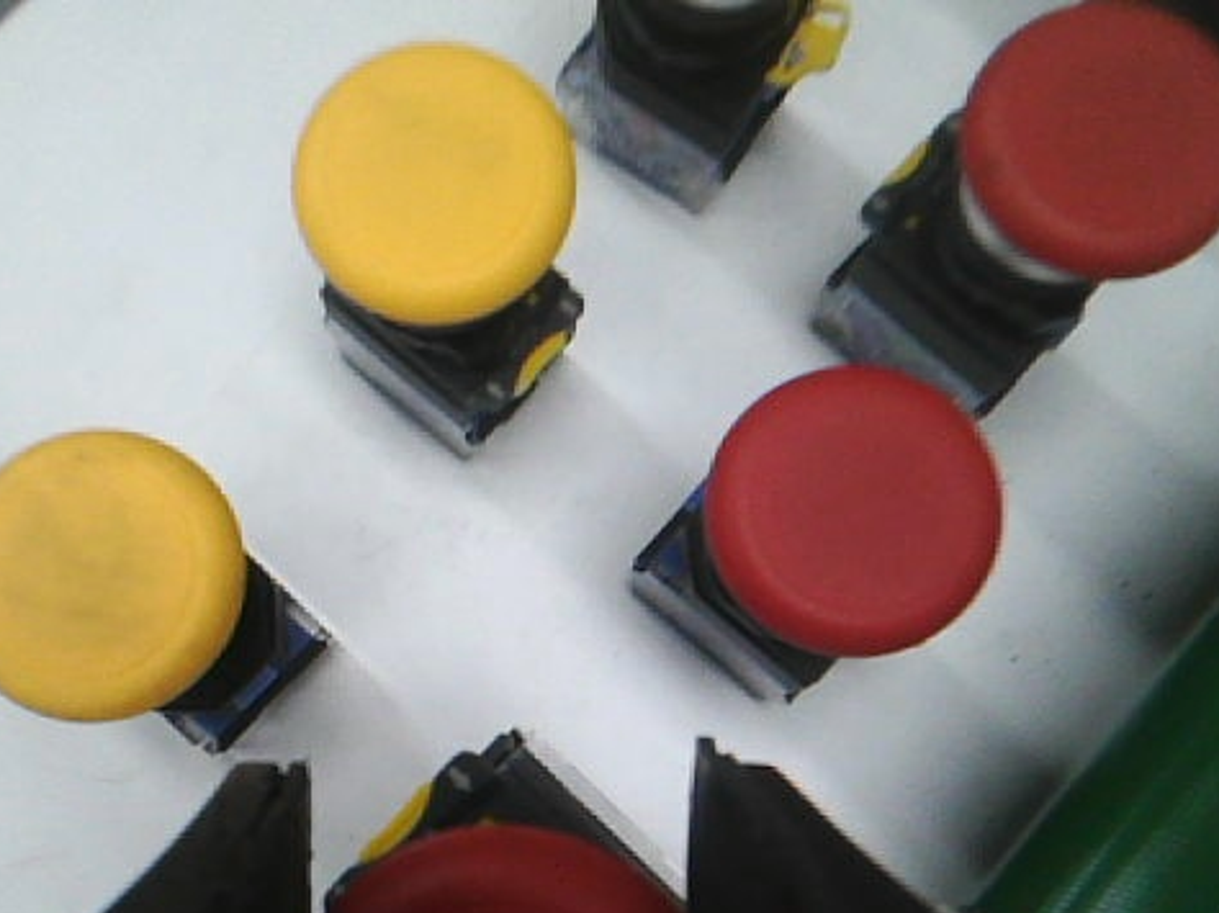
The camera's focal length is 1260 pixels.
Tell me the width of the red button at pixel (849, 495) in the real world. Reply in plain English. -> From the image, the width of the red button at pixel (849, 495) is estimated at 1.5 inches.
